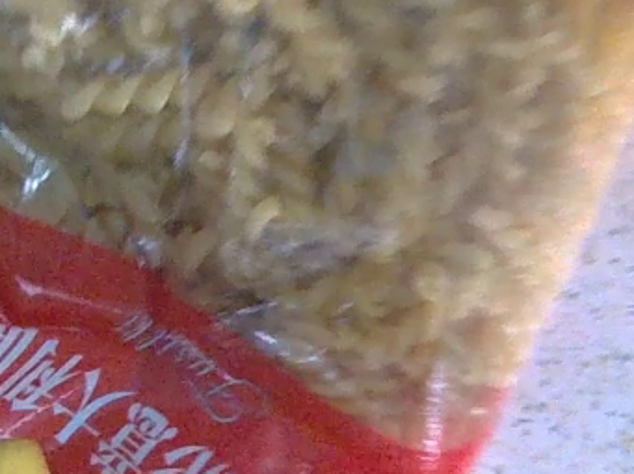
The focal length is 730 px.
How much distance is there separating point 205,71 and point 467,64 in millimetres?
41

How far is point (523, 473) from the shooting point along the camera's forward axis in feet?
0.637

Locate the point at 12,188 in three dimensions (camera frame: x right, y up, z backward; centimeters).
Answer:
(-4.8, 0.8, -12.0)

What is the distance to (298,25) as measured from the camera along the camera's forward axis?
10.9 cm

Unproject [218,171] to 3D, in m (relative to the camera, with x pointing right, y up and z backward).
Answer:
(-0.016, 0.011, -0.119)

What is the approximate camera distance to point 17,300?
124 millimetres

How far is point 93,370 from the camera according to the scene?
0.418ft

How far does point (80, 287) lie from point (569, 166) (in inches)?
3.46

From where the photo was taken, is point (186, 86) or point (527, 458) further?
point (527, 458)

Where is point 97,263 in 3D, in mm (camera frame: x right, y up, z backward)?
(-37, -4, -126)

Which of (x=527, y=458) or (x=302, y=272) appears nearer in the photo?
(x=302, y=272)

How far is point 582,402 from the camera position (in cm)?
19.7

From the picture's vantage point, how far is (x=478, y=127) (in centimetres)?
11.7

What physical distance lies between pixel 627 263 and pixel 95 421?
0.468 ft

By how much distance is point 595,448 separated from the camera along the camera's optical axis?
20.1cm

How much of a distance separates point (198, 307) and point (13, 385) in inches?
1.24

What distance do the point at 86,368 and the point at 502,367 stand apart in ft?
0.238

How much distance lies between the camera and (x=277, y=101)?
0.376ft

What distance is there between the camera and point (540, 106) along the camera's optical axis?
0.397 feet

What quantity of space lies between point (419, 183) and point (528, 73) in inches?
1.04
